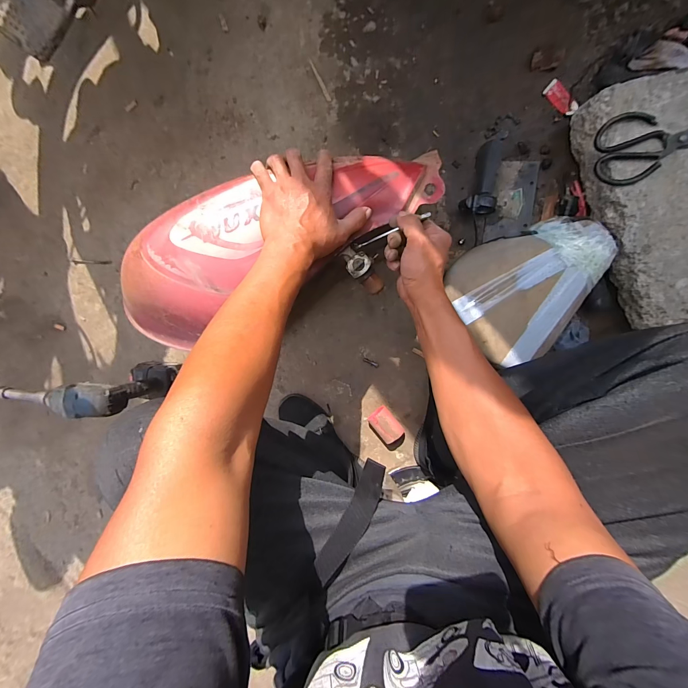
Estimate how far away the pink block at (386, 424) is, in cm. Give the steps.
Endpoints: (373, 412), (399, 444)
Real span ≈ 8.9 cm
Apparent span = √((399 − 373)² + (444 − 412)²) = 41 px
Focal length ≈ 320 px
Depth = focal length × real span / apparent span = 320 × 8.9 / 41 = 69.5 cm
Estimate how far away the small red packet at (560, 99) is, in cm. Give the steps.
Endpoints: (548, 84), (573, 113)
Real span ≈ 7.4 cm
Apparent span = √((573 − 548)² + (113 − 84)²) = 38 px
Depth = focal length × real span / apparent span = 320 × 7.4 / 38 = 62.3 cm
